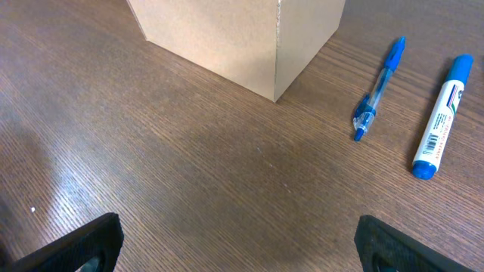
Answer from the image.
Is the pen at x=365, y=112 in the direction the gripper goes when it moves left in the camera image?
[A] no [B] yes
A
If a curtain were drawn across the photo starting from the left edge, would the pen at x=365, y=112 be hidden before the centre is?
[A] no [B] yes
A
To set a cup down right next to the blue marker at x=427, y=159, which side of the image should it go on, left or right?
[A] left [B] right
B
